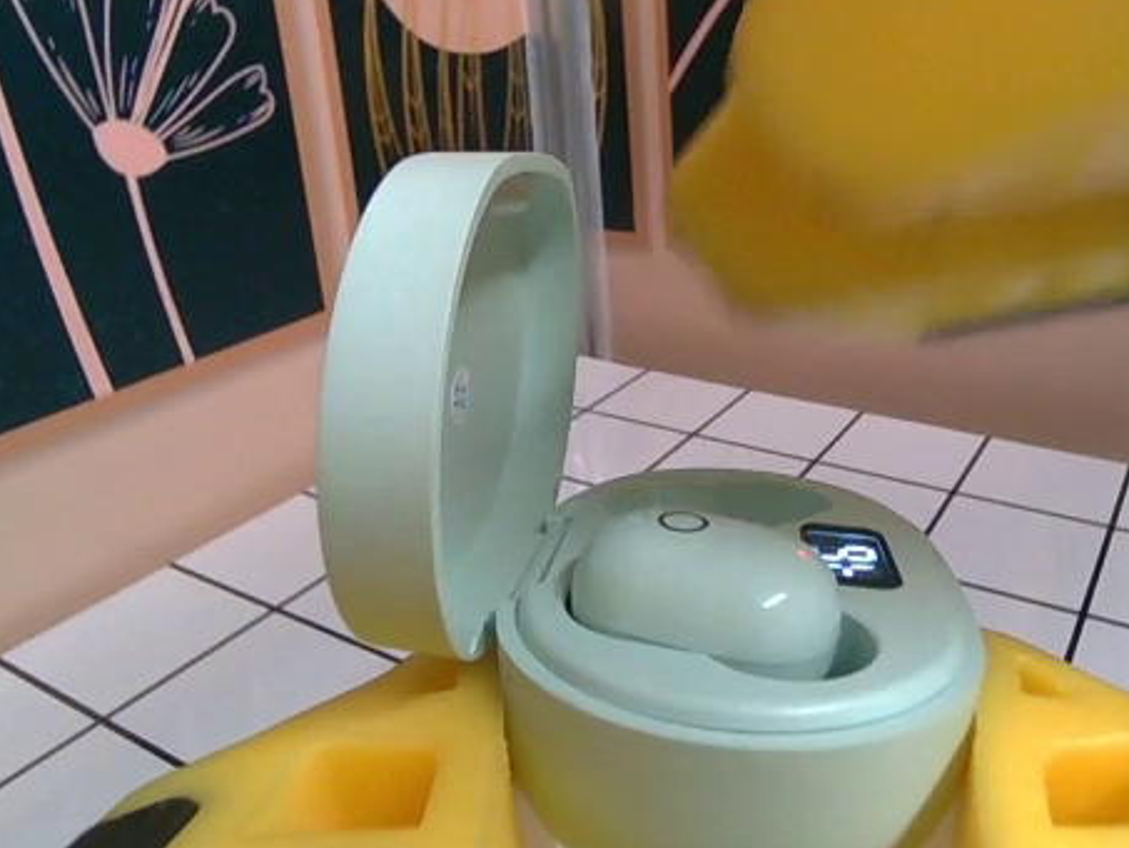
Seen from in front of a backlit sign showing this photo, does the earbud near 716,587 appear to the right or left of the lid? Right
Sweeping a sheet leftward across the whole view, which ends up covered last: the lid or the earbud near 716,587? The lid
